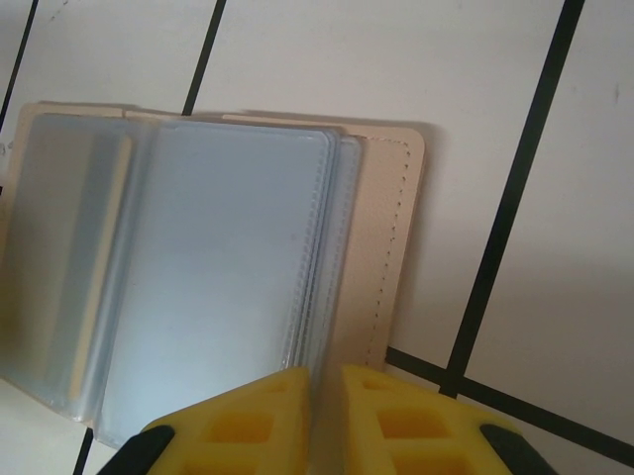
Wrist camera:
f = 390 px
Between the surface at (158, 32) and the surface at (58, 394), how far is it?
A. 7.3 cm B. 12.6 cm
B

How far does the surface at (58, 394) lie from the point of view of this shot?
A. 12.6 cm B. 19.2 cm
A

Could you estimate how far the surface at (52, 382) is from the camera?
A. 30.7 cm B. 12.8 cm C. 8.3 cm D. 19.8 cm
B

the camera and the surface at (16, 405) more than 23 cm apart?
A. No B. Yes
A

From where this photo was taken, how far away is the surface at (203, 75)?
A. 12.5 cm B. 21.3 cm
A

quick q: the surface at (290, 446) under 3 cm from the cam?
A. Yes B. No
B

